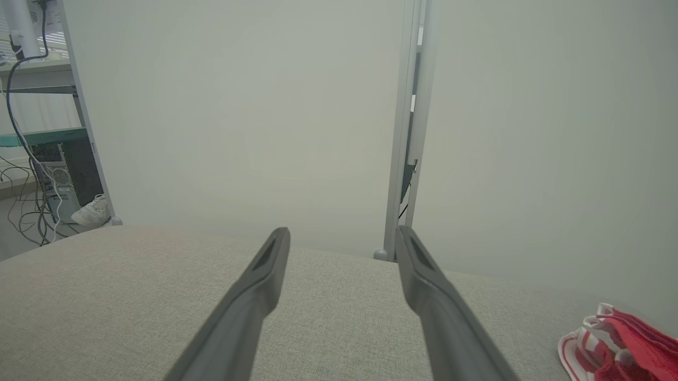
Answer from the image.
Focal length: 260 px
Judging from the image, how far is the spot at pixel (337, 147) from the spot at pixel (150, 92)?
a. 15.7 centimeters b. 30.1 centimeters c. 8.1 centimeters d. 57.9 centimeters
d
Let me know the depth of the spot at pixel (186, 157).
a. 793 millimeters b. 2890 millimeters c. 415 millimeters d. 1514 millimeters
a
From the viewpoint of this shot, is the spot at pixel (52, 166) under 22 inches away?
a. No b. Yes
a
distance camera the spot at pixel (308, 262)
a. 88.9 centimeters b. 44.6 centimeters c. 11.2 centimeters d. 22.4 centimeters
b
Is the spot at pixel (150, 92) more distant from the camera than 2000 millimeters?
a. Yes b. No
b
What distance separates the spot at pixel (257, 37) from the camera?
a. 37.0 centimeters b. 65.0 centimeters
b
